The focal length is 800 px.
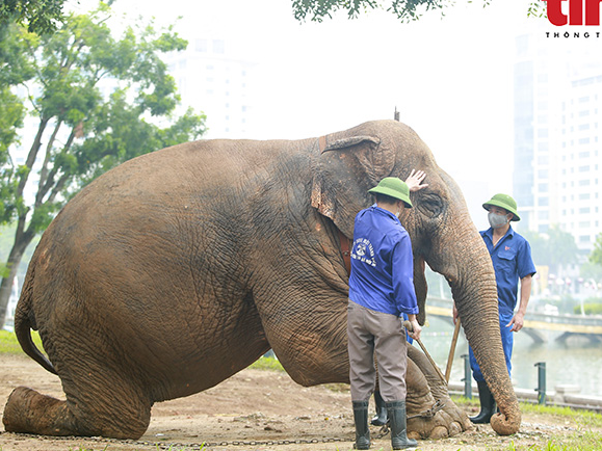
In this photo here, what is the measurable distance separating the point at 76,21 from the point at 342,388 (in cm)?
1880

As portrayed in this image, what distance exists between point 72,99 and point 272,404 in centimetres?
1723

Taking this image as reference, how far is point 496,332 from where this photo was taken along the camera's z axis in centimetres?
625

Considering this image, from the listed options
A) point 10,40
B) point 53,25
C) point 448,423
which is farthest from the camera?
point 10,40

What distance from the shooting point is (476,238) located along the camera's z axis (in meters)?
6.39

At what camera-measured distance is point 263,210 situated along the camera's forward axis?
6362mm

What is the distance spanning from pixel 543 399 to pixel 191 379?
7.36 m

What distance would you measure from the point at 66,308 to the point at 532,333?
213 ft

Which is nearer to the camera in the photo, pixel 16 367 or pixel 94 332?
pixel 94 332

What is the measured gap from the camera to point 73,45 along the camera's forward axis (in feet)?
87.2

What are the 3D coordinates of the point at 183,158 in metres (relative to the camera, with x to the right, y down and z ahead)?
(-0.98, -0.56, 6.72)

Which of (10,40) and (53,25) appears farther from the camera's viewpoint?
(10,40)

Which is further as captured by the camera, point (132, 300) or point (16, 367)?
point (16, 367)

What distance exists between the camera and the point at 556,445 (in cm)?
545

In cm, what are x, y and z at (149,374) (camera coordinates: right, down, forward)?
(-124, 122, 656)

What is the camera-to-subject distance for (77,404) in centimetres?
643

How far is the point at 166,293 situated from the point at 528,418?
5.19 m

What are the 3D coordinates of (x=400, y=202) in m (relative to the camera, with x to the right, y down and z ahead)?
(0.71, -0.17, 5.66)

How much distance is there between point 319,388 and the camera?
12.0 meters

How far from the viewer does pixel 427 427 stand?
5.93 meters

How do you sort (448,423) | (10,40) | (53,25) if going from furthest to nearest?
1. (10,40)
2. (53,25)
3. (448,423)

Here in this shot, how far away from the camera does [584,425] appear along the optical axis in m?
8.89

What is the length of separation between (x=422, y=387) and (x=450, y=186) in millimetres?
1709
